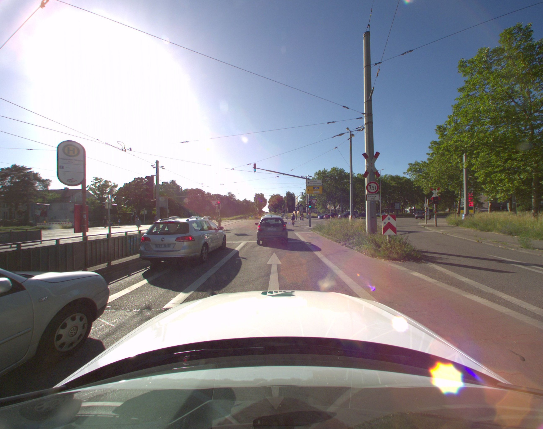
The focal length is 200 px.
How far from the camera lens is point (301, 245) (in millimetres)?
10336

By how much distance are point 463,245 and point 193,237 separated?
11960mm

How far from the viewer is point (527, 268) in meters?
5.71

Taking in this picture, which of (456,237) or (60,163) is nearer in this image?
(60,163)

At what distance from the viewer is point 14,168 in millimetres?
59145

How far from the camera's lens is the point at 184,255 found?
5.89m

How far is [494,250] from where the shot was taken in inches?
332

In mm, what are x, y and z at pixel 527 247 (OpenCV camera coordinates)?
(10267, 1380, 8264)

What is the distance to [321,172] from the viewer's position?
233 feet

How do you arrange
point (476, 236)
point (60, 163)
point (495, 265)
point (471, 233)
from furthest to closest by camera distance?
point (471, 233) > point (476, 236) > point (495, 265) > point (60, 163)

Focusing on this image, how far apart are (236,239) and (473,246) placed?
1237 cm

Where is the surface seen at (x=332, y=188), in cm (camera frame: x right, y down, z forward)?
(2003, -860, 7077)

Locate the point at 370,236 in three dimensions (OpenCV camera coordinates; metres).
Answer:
(4.12, 1.00, 8.84)

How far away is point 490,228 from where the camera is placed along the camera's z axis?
45.8 feet

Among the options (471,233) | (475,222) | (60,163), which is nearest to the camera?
(60,163)

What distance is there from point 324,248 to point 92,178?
241ft

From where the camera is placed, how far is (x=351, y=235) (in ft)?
34.9

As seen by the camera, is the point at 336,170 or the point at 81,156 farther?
the point at 336,170

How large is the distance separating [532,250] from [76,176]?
15774mm

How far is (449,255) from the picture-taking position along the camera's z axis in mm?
7399

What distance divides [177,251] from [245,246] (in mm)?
4378

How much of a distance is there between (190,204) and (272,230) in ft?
250

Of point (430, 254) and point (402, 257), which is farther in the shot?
point (430, 254)
